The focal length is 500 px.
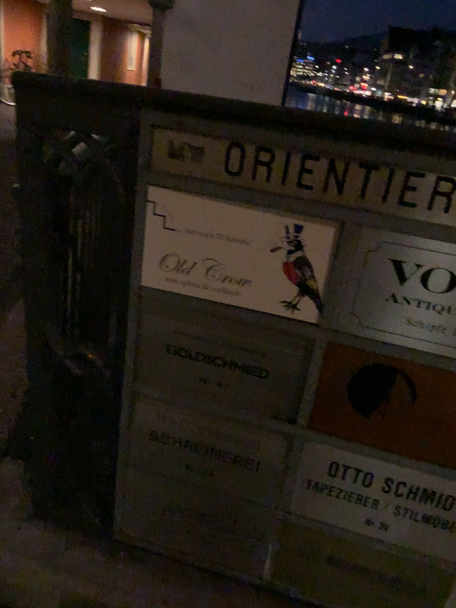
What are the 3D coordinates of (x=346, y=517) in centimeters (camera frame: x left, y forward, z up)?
(-23, 96, -42)

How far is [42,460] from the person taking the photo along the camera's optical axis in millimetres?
1244

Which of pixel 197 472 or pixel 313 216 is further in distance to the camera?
pixel 197 472

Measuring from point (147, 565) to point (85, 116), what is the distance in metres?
0.96

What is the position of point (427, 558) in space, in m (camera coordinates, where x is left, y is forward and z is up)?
(-0.38, 0.95, -0.49)

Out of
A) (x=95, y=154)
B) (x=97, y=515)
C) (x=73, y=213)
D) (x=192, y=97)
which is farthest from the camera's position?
(x=73, y=213)

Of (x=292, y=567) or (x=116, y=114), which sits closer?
(x=116, y=114)

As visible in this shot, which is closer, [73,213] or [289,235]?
[289,235]

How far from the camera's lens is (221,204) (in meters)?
0.82

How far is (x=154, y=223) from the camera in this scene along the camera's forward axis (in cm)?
86

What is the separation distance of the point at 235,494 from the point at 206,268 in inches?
18.8

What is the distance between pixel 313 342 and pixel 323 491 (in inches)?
12.2

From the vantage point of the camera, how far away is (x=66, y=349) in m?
1.09

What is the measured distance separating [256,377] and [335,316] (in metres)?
0.20

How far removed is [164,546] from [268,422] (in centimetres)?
43

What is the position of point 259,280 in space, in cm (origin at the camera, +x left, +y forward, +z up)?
(-5, 85, 3)

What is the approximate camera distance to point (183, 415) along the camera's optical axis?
99 cm

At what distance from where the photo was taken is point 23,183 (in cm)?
93

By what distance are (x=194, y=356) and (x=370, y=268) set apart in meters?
0.36

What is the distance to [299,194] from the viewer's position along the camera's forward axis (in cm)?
78

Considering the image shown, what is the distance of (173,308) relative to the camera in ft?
2.98

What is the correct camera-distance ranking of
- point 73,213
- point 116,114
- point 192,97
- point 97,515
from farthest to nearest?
1. point 73,213
2. point 97,515
3. point 116,114
4. point 192,97

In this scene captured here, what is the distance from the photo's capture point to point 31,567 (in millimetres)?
1141
